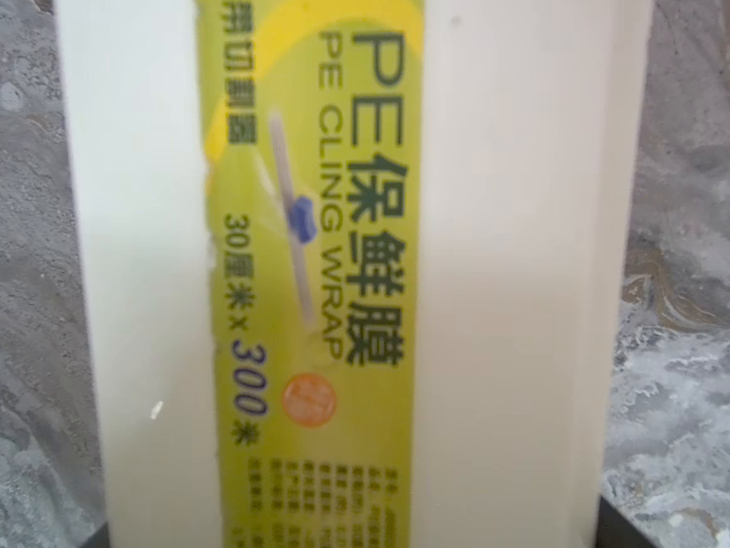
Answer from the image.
Input: I need to know which is nearer the camera, point column 682, row 17 or point column 662, row 495.
Output: point column 682, row 17
Input: how far away is point column 42, row 52 from the camera in this shot
I need it in cm. Round it.
Output: ~16 cm
Input: Is point column 31, row 113 or point column 637, row 226 the nearer one?
Output: point column 637, row 226
Input: Work out how far point column 614, row 406 is from the camera's viewpoint. I need it in cm. Round it.
Output: ~16 cm
